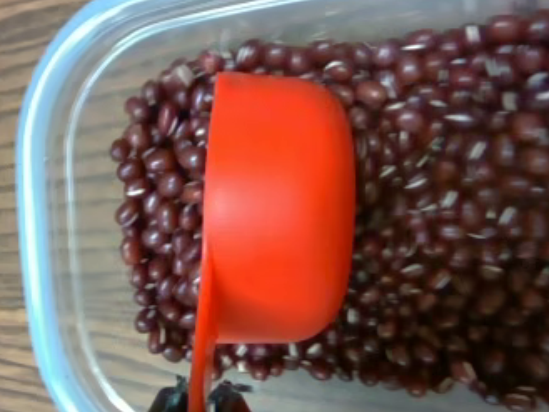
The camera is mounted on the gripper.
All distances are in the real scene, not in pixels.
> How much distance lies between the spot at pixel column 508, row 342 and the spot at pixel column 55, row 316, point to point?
Approx. 4.3 in
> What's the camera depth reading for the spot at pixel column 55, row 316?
Approx. 4.8 in
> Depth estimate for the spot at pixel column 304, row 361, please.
Approx. 5.5 in
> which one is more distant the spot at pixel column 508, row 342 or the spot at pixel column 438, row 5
The spot at pixel column 438, row 5
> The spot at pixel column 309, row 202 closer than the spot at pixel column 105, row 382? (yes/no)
Yes
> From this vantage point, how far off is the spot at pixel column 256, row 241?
Approx. 3.7 in
